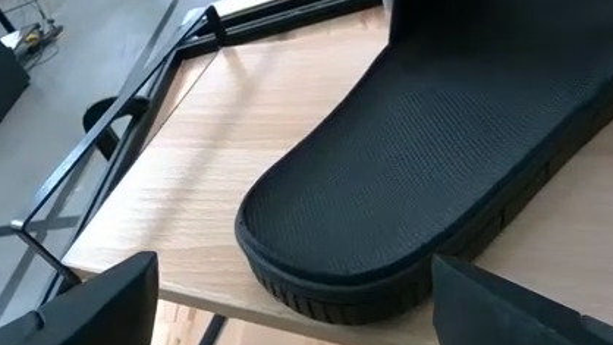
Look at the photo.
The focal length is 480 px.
- how far away is pixel x=270, y=15 from the camera in this shot
Roughly is fine.
- 75 centimetres
- Please identify which of pixel x=138, y=341 and pixel x=228, y=126 is nearest the camera.
- Pixel x=138, y=341
- For this image, determine the depth of pixel x=85, y=62. Roughly is fine.
- 349 centimetres
- Is pixel x=569, y=218 nearer than 40 centimetres to the camera or not? (yes/no)
- Yes
- What depth does the camera see pixel x=280, y=187 at? Roughly is fine.
- 19 centimetres
- Determine whether pixel x=181, y=146 is positioned at a distance of less than 10 centimetres from the camera. (yes/no)
- No
- If you measured straight from pixel x=569, y=218 to pixel x=280, y=187 with a ruler, what would you get? Roughly is fine.
- 10 centimetres
